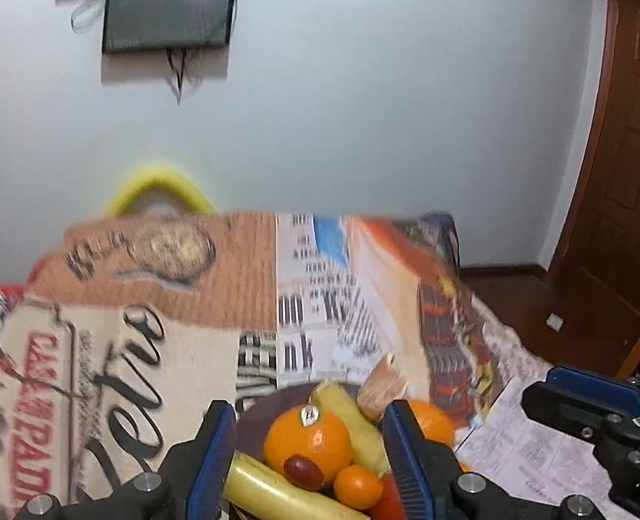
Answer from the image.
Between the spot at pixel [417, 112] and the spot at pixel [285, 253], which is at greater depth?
The spot at pixel [417, 112]
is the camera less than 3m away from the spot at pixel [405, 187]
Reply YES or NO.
YES
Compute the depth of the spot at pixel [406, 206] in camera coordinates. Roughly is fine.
1.6m
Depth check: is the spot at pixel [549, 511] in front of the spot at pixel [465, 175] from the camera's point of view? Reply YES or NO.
YES
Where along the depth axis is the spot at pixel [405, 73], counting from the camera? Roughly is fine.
1.3m
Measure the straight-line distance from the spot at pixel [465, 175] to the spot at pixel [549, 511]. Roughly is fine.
1.7m
